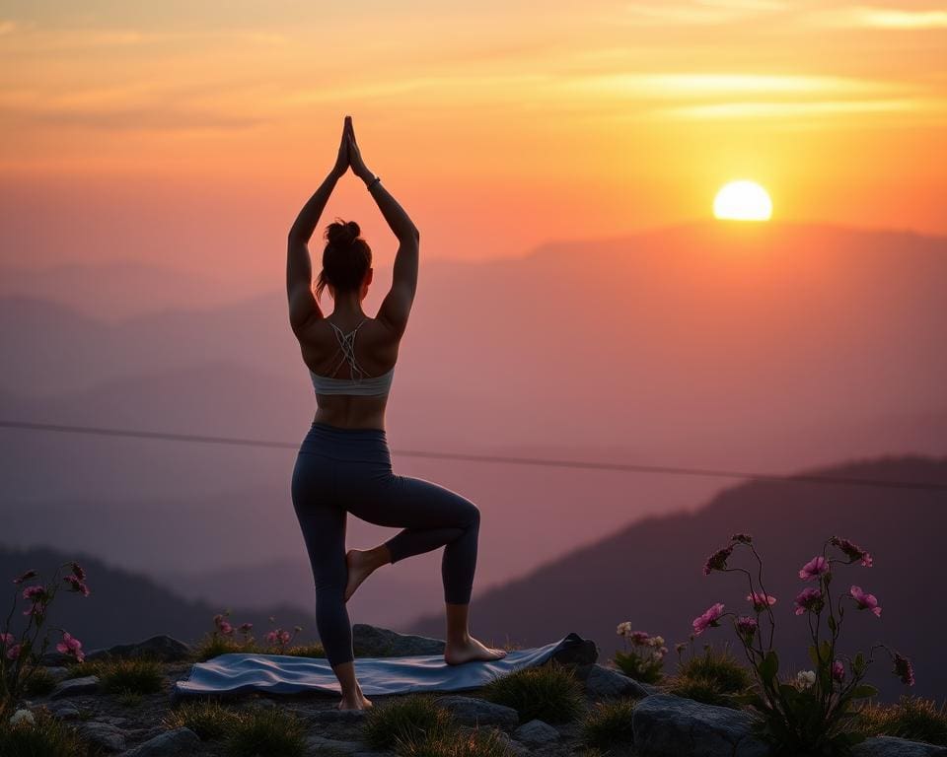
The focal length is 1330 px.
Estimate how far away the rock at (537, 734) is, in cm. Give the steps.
Edge pixels: (516, 739), (555, 728)
Physical size ≈ 18.6 cm
Apparent size = √((555 - 516)² + (739 - 728)²) = 41 px
Depth = focal length × physical size / apparent size = 1330 × 18.6 / 41 = 603.4 cm
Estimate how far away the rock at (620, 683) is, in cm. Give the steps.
Edge pixels: (585, 675), (648, 694)
Physical size ≈ 34.1 cm
Apparent size = √((648 - 585)² + (694 - 675)²) = 66 px
Depth = focal length × physical size / apparent size = 1330 × 34.1 / 66 = 687.2 cm
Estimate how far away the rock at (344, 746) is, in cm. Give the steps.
Edge pixels: (307, 755), (382, 755)
Physical size ≈ 32.6 cm
Apparent size = 382 - 307 = 75 px
Depth = focal length × physical size / apparent size = 1330 × 32.6 / 75 = 578.1 cm
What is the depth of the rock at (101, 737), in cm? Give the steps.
Edge pixels: (77, 729), (125, 742)
Physical size ≈ 22.8 cm
Apparent size = √((125 - 77)² + (742 - 729)²) = 50 px
Depth = focal length × physical size / apparent size = 1330 × 22.8 / 50 = 606.5 cm
